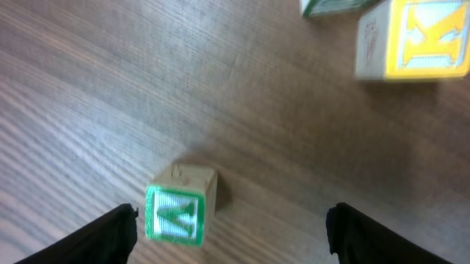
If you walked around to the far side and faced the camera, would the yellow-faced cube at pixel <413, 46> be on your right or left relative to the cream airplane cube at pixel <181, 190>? left
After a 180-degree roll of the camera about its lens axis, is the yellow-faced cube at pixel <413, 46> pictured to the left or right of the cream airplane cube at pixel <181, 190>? left
